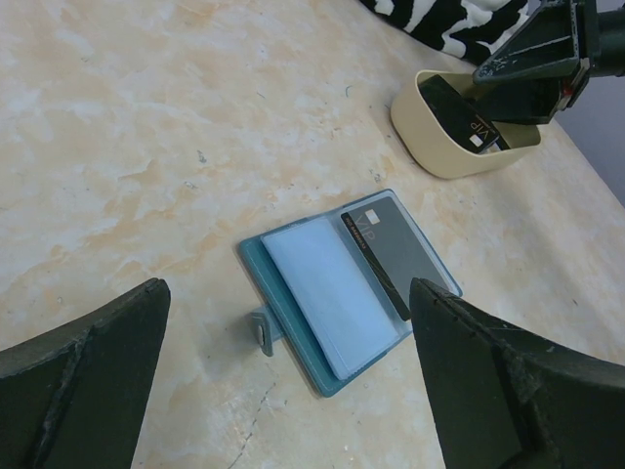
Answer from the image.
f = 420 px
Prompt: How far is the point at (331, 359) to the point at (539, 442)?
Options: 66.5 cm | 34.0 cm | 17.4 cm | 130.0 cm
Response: 17.4 cm

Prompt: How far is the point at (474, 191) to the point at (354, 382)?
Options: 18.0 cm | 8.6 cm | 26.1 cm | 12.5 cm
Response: 26.1 cm

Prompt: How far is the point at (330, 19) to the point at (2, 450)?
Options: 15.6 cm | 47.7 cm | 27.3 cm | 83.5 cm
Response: 47.7 cm

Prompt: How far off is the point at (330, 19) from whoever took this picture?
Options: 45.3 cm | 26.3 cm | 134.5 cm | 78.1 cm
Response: 45.3 cm

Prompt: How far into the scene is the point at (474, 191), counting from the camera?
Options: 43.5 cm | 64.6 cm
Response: 43.5 cm

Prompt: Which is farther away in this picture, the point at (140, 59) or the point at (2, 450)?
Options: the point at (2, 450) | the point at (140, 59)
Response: the point at (140, 59)

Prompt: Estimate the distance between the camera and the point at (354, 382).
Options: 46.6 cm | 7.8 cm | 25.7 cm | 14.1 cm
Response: 25.7 cm

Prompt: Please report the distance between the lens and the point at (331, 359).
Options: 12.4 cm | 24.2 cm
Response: 24.2 cm

